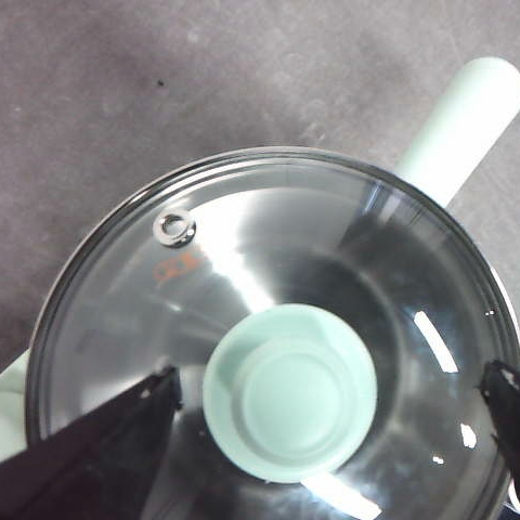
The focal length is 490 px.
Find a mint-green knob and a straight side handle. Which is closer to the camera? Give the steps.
Mint-green knob: pixel (290, 393), depth ~ 11.6 cm
Straight side handle: pixel (460, 130), depth ~ 20.2 cm
Depths: 11.6 < 20.2
Answer: mint-green knob
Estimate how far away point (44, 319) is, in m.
0.150
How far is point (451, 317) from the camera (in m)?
0.167
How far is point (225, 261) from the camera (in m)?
0.162
